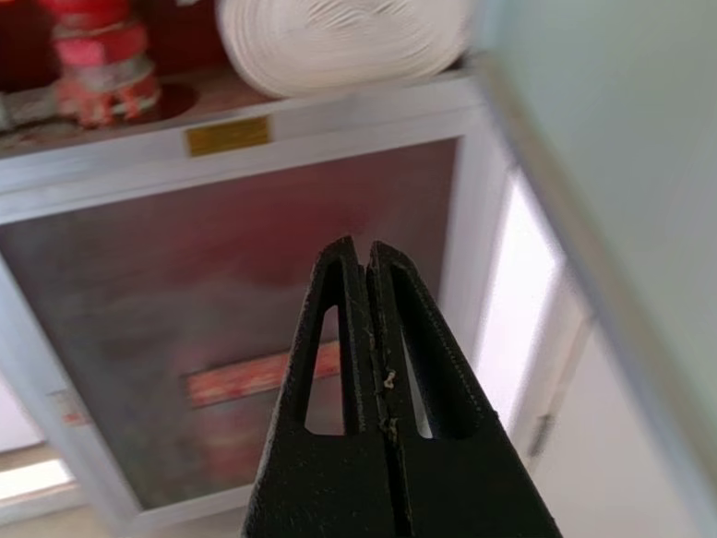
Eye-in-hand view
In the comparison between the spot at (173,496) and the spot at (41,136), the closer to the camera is the spot at (41,136).
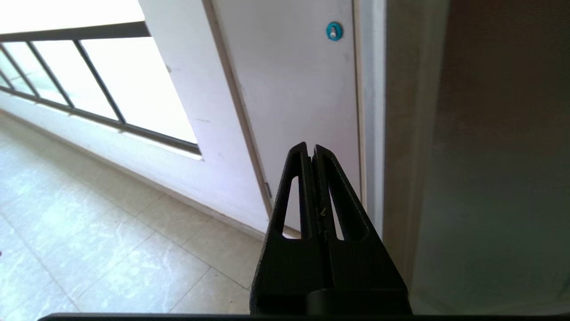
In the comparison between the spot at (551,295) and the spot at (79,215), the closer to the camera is the spot at (551,295).
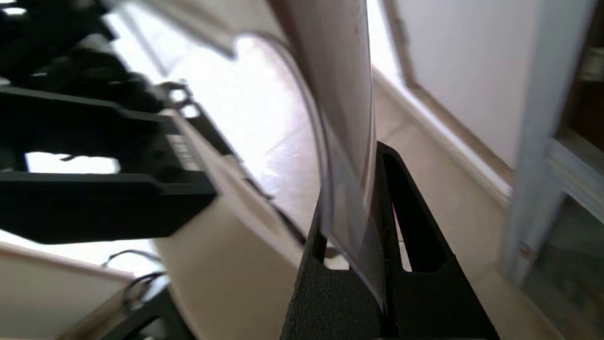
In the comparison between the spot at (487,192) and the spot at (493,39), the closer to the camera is the spot at (493,39).
